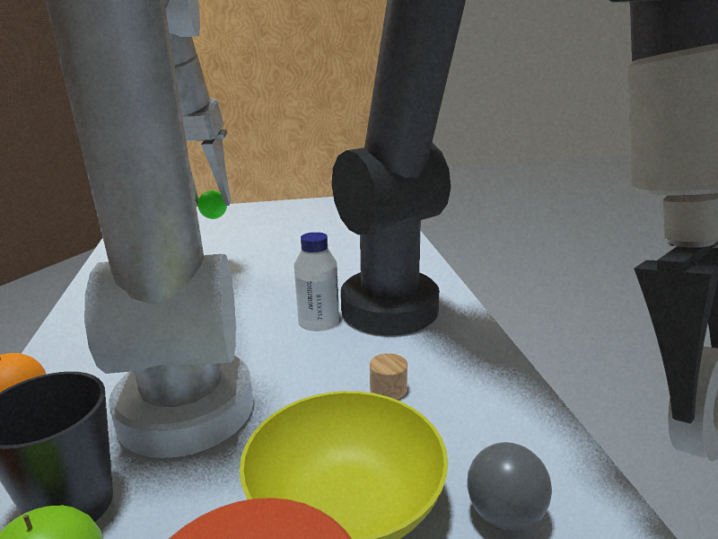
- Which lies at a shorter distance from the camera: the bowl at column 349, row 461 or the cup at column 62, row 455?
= cup
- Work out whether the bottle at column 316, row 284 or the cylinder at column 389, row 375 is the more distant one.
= bottle
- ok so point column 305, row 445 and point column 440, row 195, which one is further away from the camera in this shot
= point column 440, row 195
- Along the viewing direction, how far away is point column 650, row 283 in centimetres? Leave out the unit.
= 30.7
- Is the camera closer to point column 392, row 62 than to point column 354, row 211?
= yes
